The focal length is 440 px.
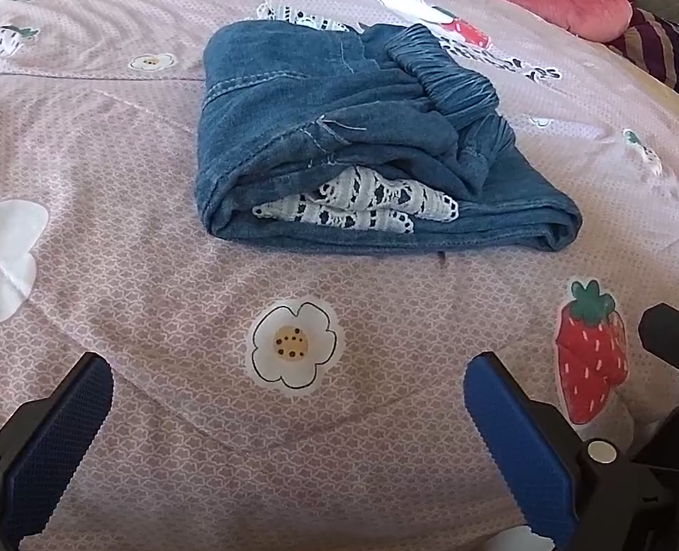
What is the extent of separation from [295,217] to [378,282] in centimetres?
4.2

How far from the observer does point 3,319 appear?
12.5 centimetres

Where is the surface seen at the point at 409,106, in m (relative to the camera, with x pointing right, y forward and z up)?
(0.030, 0.171, 0.069)

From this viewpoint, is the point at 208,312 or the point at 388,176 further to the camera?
the point at 388,176

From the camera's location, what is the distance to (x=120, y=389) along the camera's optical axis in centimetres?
12.9

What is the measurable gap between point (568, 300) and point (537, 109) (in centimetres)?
23.2

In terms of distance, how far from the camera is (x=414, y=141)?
0.163 meters

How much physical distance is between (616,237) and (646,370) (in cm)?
8.6

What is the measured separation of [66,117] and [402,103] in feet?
0.595

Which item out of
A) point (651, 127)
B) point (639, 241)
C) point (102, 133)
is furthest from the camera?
point (651, 127)

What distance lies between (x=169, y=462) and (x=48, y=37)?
335 mm

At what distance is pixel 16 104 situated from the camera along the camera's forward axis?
19.2 cm

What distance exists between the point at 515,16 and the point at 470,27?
207 millimetres

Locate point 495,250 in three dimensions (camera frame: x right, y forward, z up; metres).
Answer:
(0.075, 0.201, 0.011)

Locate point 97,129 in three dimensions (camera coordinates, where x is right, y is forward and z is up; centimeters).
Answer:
(-12.6, 19.4, 7.6)

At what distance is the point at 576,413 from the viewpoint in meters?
0.180

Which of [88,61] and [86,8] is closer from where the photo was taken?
[88,61]

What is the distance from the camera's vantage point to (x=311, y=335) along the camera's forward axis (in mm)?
156

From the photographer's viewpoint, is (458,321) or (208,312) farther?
(458,321)

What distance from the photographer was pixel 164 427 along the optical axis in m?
0.129

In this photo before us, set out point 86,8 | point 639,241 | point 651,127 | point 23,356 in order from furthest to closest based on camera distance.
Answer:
point 651,127 → point 86,8 → point 639,241 → point 23,356

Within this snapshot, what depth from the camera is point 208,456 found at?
130mm

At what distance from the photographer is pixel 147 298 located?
14.7 centimetres
